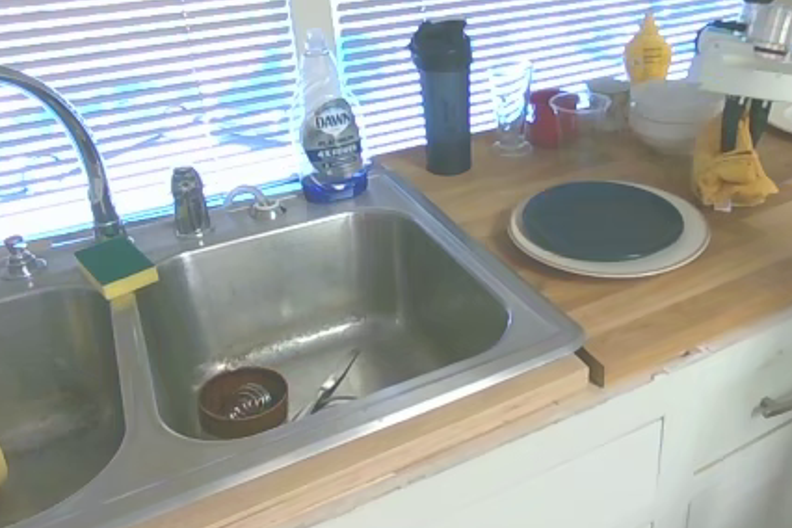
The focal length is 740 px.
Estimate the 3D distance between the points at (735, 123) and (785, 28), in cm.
14.3
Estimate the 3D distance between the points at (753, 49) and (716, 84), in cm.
6.7
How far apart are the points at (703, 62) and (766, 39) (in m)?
0.09
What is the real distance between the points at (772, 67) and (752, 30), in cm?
6.7
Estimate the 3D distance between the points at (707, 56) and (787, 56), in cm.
11.8
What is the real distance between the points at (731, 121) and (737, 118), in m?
0.01
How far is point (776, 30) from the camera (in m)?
0.97
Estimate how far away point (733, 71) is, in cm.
100.5
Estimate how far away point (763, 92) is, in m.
1.02
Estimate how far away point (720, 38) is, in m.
0.99
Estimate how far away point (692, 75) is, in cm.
100.5
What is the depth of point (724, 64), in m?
1.00
